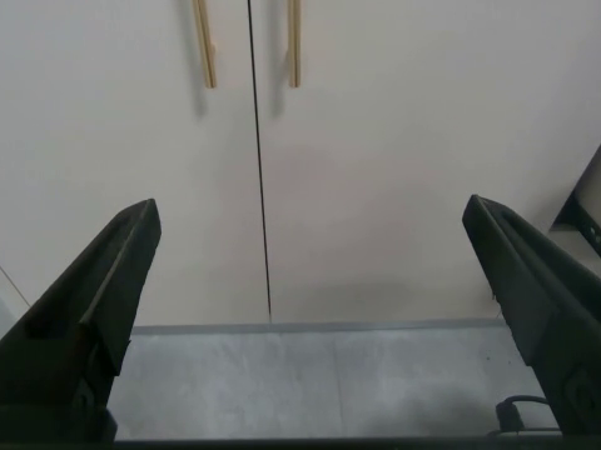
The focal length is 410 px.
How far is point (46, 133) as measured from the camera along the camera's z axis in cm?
42.3

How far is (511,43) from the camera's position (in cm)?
39.4

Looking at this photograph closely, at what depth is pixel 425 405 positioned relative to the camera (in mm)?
725

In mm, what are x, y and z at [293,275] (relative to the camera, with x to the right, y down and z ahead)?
(-13, 76, 629)

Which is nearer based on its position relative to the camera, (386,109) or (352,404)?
(386,109)

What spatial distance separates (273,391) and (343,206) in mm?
397

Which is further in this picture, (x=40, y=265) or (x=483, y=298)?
(x=483, y=298)

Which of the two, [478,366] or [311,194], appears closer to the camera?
[311,194]

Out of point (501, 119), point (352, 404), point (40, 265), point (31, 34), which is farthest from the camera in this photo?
point (352, 404)

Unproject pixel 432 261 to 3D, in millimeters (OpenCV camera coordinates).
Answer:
(193, 54, 622)

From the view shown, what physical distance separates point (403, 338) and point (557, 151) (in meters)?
0.438

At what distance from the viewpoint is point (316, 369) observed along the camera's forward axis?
766mm

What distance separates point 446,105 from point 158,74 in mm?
289

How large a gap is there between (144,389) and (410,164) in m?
0.603

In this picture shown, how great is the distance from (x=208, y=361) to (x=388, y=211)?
1.519 feet

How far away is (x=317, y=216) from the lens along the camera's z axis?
1.764 ft

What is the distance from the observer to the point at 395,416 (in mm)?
710

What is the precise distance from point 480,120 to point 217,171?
0.961 feet

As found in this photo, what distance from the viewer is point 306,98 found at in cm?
41.8

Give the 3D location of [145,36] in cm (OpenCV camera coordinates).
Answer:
(-13.8, -16.7, 36.2)

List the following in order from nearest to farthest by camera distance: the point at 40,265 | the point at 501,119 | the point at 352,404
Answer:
the point at 501,119, the point at 40,265, the point at 352,404

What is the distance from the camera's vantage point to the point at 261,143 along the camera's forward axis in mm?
450

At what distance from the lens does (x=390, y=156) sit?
1.562 feet
